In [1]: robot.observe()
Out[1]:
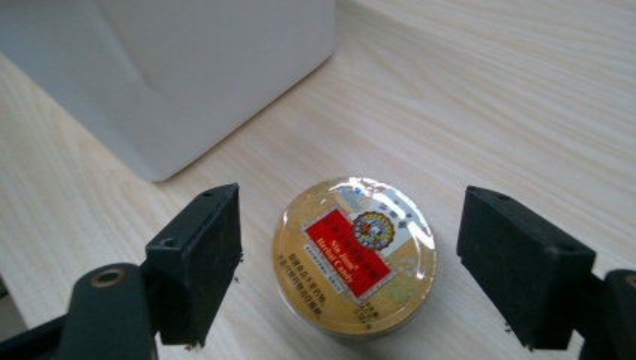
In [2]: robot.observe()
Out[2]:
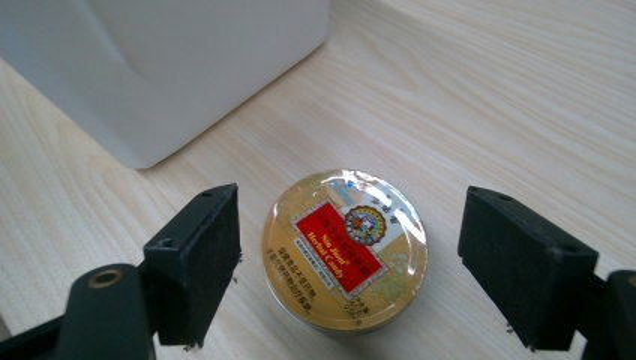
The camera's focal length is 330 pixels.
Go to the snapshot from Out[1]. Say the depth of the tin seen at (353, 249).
Around 136mm
